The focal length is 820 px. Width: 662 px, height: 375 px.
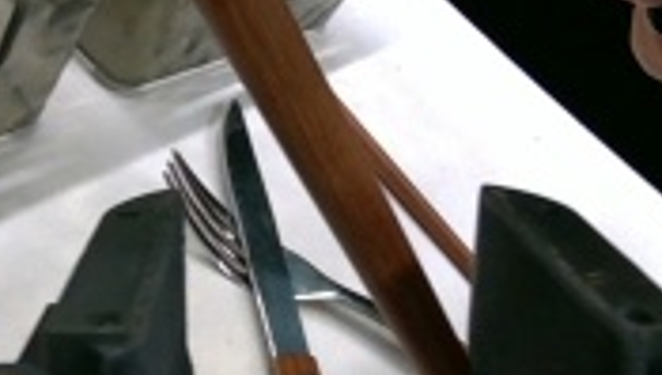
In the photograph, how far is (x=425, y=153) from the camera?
364 mm

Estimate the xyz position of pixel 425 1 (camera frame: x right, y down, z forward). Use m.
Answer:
(0.052, -0.105, 0.472)

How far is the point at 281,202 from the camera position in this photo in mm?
288

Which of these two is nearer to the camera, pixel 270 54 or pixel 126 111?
pixel 270 54

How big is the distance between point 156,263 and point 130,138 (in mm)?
172

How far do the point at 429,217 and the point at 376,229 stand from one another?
0.242 m

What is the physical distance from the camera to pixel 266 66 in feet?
0.250

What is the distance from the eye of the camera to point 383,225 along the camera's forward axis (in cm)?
9.0

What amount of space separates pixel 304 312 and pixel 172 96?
0.305 ft

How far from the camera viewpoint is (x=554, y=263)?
3.66 inches

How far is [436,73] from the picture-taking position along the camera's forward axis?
420mm

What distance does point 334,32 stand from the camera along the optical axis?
15.36 inches

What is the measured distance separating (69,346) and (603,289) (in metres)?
0.056

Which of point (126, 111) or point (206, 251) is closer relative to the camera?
point (206, 251)

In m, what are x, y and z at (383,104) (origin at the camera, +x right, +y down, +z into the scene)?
(0.023, -0.037, 0.372)

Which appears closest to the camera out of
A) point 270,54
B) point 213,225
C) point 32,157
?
point 270,54

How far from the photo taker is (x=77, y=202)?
0.234m

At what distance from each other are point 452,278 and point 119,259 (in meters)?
0.230

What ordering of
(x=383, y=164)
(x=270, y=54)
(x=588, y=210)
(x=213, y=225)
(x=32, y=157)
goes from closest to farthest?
(x=270, y=54)
(x=32, y=157)
(x=213, y=225)
(x=383, y=164)
(x=588, y=210)

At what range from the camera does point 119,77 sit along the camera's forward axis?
0.892 feet

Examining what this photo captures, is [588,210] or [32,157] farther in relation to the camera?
[588,210]

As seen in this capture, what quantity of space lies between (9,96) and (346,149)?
6.21 inches

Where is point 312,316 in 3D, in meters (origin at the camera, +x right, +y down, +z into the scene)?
(-0.006, 0.041, 0.259)
